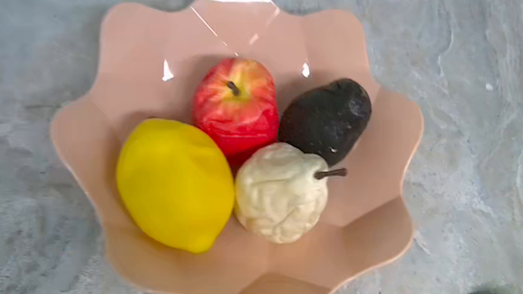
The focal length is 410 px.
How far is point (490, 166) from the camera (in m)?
0.40
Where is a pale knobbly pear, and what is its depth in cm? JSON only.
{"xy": [281, 200], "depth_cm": 25.7}
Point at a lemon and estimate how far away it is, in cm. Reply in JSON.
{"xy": [172, 185], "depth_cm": 24.1}
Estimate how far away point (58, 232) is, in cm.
29.3
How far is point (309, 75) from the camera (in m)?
0.35
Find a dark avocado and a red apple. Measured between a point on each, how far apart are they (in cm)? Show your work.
Dark avocado: at (324, 118), depth ≈ 28.8 cm
Red apple: at (236, 103), depth ≈ 28.0 cm
Offset in the image plane ≈ 6.1 cm
Depth offset = 28.8 - 28.0 = 0.8 cm
Distance = √(offset in the image plane² + depth offset²) = √(6.1² + 0.8²) = 6.2 cm
